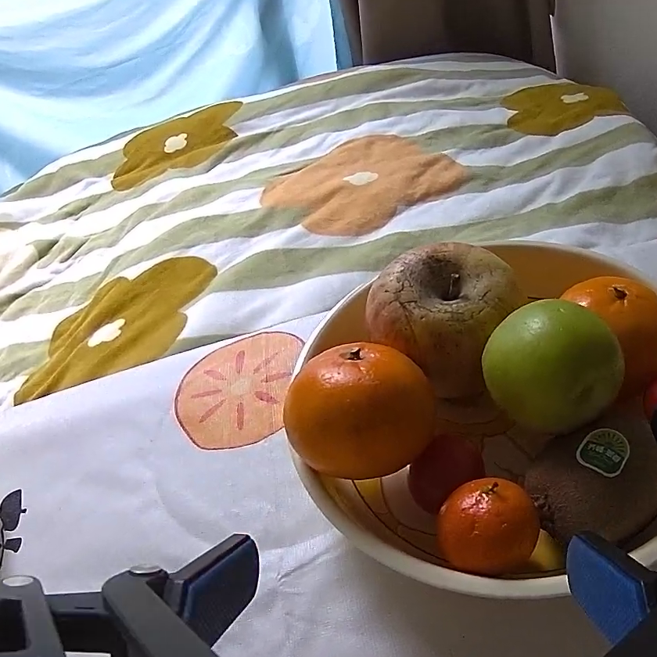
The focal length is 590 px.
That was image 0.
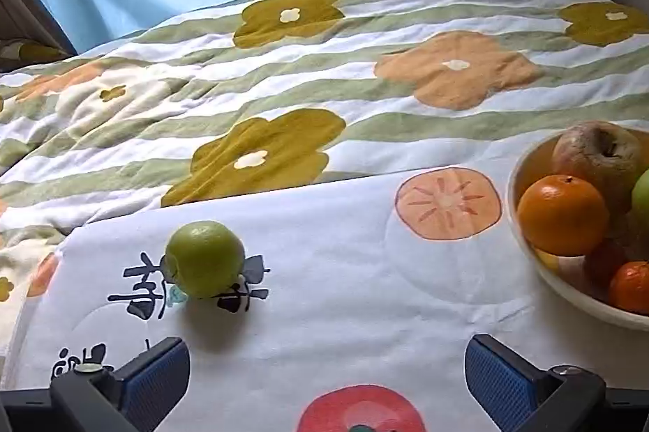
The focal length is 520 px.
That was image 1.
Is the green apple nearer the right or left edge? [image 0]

right

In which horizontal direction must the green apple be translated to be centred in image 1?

right

